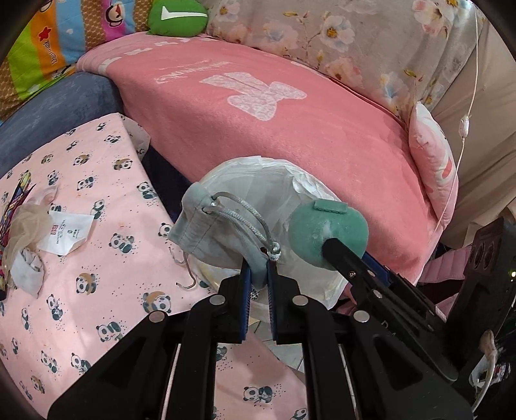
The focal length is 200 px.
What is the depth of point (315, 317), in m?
0.066
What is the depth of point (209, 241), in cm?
12.3
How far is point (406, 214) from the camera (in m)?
0.359
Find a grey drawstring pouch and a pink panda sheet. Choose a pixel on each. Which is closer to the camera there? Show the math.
Grey drawstring pouch: pixel (213, 229), depth ≈ 12.3 cm
Pink panda sheet: pixel (97, 290), depth ≈ 16.6 cm
Compare the depths: 12.3 < 16.6
Closer: grey drawstring pouch
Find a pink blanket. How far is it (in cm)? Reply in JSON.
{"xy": [210, 102], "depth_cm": 36.1}
